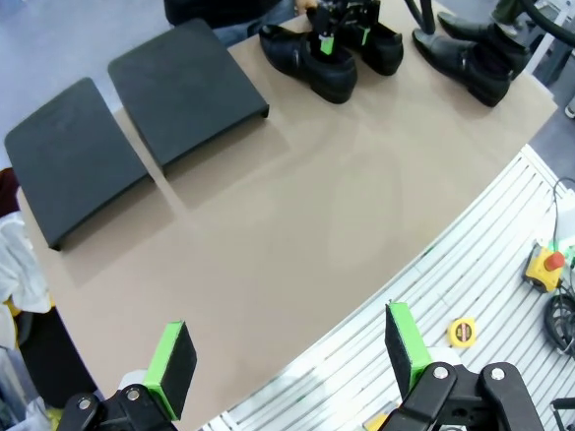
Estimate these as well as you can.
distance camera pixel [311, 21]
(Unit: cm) 75.6 centimeters
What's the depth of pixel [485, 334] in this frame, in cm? 64.9 centimeters
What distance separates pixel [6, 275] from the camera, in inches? 34.2 inches
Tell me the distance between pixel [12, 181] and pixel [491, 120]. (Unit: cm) 121.8 centimeters
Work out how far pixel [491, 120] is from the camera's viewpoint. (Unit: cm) 69.4 centimeters
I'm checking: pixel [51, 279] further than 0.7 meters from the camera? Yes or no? No
